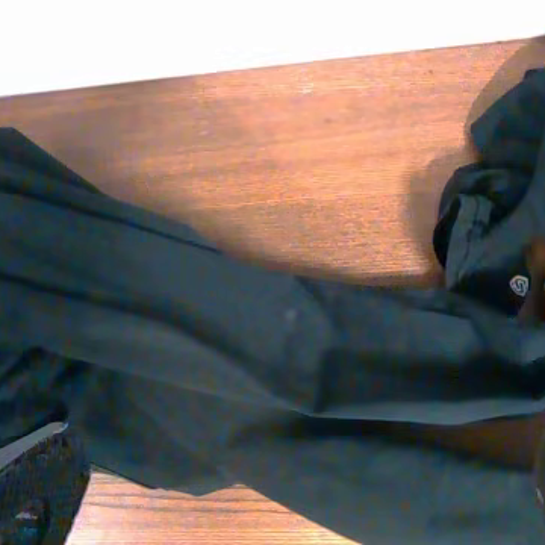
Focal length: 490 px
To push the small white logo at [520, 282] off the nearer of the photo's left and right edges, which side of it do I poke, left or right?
left
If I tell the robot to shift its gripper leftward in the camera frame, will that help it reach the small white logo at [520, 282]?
no
